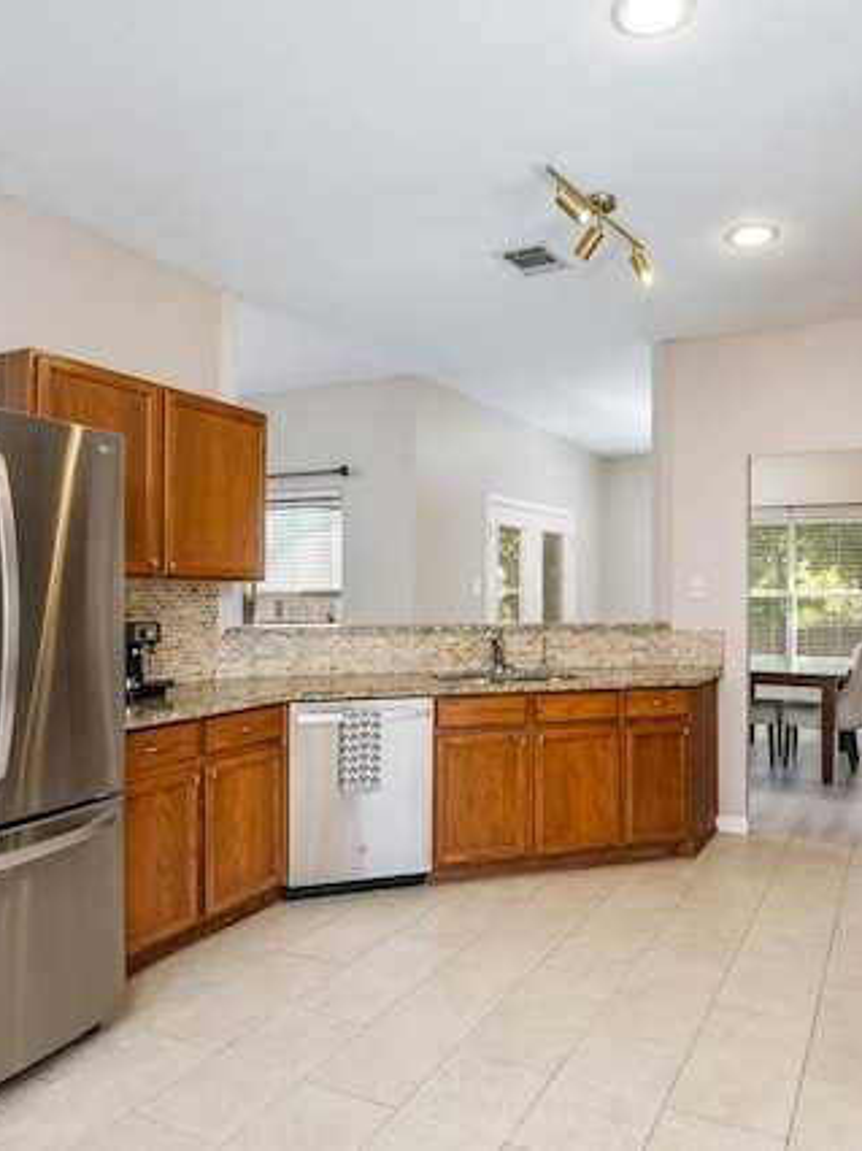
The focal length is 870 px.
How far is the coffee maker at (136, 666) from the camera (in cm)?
327.7
